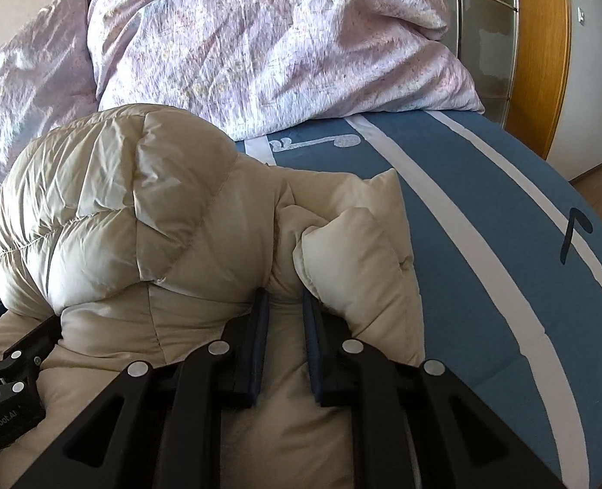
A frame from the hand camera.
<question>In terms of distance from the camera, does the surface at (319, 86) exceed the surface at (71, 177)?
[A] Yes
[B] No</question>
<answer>A</answer>
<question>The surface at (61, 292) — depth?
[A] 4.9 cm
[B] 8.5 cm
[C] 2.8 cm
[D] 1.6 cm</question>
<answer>B</answer>
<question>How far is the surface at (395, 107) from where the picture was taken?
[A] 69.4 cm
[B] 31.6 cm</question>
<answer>B</answer>
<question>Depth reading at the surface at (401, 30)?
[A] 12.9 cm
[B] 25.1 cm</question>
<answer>B</answer>
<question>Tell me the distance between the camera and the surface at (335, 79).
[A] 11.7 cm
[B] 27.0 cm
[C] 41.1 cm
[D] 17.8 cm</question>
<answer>B</answer>
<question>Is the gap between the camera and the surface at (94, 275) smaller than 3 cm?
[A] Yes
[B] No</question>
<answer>B</answer>
